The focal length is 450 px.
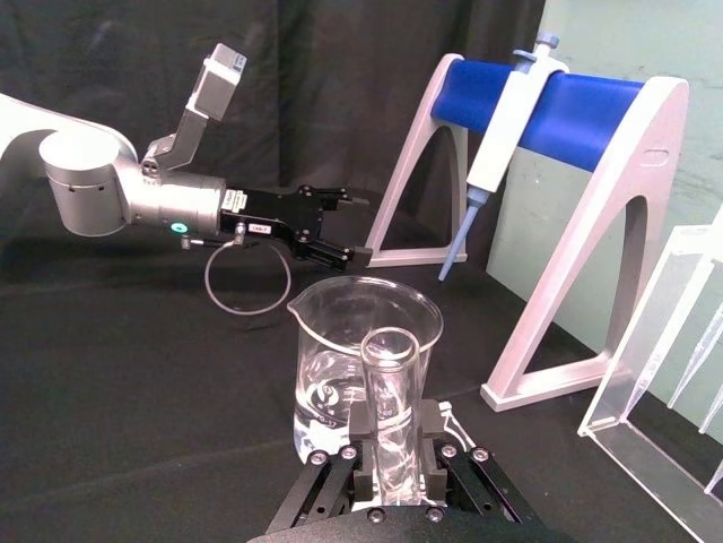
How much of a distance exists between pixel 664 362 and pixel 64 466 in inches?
32.03

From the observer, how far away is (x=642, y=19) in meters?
0.679

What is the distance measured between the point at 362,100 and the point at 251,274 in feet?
1.550

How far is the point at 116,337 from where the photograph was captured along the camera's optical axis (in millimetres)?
415

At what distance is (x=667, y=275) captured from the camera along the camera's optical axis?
30.0 cm

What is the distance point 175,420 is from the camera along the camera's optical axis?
34.0 centimetres

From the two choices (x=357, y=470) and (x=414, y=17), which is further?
(x=414, y=17)

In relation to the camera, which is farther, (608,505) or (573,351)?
(573,351)

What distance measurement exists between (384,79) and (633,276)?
24.34 inches

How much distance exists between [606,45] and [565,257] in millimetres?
594

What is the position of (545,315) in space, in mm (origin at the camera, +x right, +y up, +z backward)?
(146, -34, -352)

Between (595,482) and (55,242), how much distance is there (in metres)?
0.637

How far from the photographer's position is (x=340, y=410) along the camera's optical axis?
0.868 feet

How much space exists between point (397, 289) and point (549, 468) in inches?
7.30

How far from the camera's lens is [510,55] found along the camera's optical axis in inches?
32.29

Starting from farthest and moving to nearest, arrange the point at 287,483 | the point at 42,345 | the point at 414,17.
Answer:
the point at 414,17 > the point at 42,345 > the point at 287,483

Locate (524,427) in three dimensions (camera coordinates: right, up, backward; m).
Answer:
(0.140, -0.132, -0.377)

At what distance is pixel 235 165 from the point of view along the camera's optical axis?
32.39 inches

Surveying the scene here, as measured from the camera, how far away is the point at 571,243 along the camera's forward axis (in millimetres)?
334

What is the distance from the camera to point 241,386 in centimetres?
37.8

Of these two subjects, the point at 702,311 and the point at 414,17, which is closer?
the point at 702,311

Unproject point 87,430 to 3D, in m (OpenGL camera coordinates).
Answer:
(-0.201, -0.116, -0.324)

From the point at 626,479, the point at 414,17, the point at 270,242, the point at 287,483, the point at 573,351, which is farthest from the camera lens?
the point at 414,17
